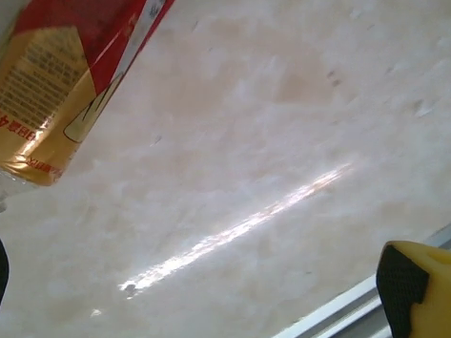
I can touch the bottle near 98,1 with my fingertips by moving 4.7 cm left, 4.3 cm up and 12.3 cm forward.
